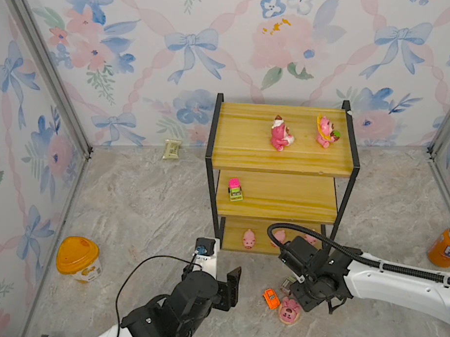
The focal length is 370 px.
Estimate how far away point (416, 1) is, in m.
0.891
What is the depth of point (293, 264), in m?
0.714
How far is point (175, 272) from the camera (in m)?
0.952
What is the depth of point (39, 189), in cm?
100.5
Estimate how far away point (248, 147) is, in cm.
75.4
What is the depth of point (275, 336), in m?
0.848
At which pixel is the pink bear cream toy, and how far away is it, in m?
(281, 137), 0.728 m
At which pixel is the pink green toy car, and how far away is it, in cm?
(235, 188), 86.7 cm
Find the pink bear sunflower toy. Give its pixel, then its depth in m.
(326, 134), 0.723 m
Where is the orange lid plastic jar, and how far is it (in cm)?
(77, 257), 85.1 cm
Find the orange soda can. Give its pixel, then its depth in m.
(443, 251), 0.905 m
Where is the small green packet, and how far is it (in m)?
(171, 153), 1.198 m
